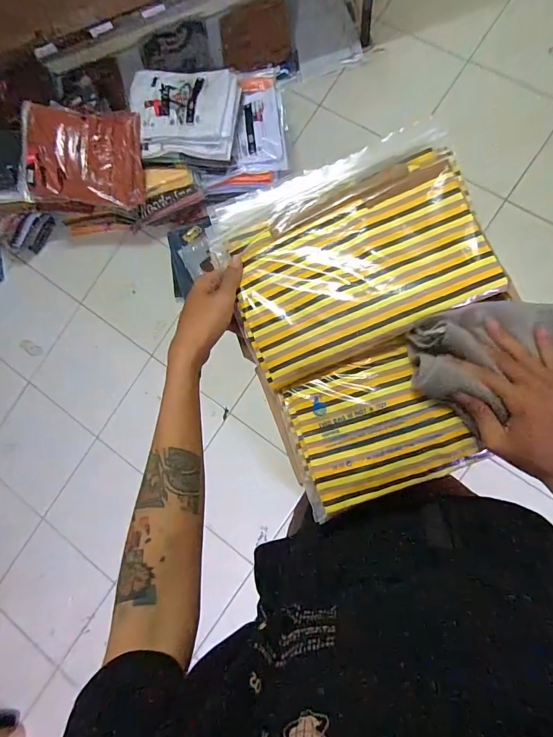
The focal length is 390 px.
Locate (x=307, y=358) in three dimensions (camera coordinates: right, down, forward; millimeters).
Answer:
(36, -12, 447)

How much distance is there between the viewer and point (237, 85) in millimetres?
1335

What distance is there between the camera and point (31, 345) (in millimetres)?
1675

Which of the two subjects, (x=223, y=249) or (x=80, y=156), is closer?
(x=223, y=249)

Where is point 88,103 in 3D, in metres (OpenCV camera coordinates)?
(-0.686, -0.968, 1.411)

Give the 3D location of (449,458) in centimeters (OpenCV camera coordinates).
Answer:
(19.3, 10.0, 43.0)

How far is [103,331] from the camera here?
1.635 metres

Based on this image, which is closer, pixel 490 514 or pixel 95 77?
pixel 490 514

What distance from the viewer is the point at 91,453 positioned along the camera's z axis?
1605 mm

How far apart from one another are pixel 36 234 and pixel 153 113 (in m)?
0.700

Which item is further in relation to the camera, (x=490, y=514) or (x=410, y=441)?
(x=490, y=514)

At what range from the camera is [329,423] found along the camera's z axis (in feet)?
1.450

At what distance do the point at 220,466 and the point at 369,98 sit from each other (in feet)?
5.034

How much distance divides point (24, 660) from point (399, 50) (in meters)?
2.973

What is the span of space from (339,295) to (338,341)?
0.169 feet

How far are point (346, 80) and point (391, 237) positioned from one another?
146.8cm

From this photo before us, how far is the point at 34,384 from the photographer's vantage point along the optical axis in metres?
1.673

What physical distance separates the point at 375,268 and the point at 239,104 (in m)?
1.230

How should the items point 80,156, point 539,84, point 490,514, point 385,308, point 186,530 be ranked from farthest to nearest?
point 539,84 → point 80,156 → point 490,514 → point 385,308 → point 186,530

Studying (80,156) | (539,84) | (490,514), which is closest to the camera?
(490,514)

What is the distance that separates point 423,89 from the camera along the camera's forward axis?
1469 millimetres

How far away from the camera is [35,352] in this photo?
5.519 feet

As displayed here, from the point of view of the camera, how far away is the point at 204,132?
1265 mm
